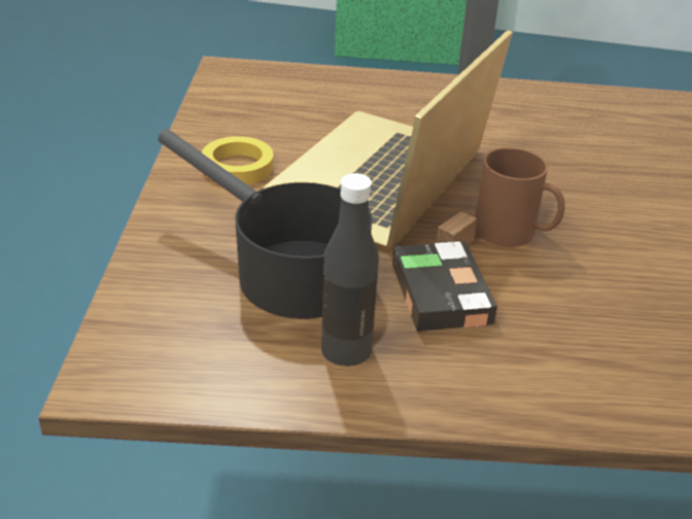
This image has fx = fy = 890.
The depth at pixel (604, 180) is 1.4 metres.
Relative to the camera, the laptop at (428, 153) sits at a depth of 1.2 metres.
The pot at (278, 230) appears at a camera distance of 1.2 metres.
In terms of distance to the camera, between the bottle at (350, 279) and the mug at (513, 198) the larger belongs to the mug.
The vector from the pot at (278, 230) to the bottle at (350, 279) has a length of 0.3 metres.
Straight-line distance, the laptop at (428, 153) to pixel (625, 101): 0.6 metres.
Given pixel (509, 225) and pixel (575, 503), the farther one from the lens is pixel (575, 503).
